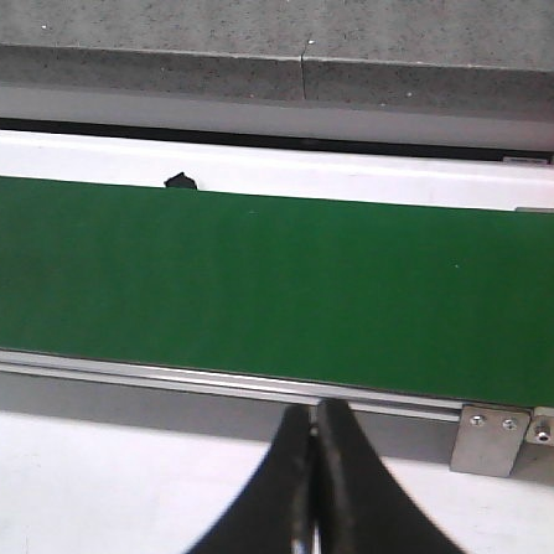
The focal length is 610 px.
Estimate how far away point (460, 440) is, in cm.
32.3
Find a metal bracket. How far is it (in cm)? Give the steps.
Location: (490, 434)
Endpoints: (457, 435), (521, 444)
Span in the image = √((521 − 457)² + (444 − 435)²) = 65 px
Real span ≈ 3.2 cm
Depth = focal length × real span ÷ span in the image = 610 × 3.2 ÷ 65 = 30.0 cm
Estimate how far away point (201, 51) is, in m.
0.509
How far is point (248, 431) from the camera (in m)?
0.375
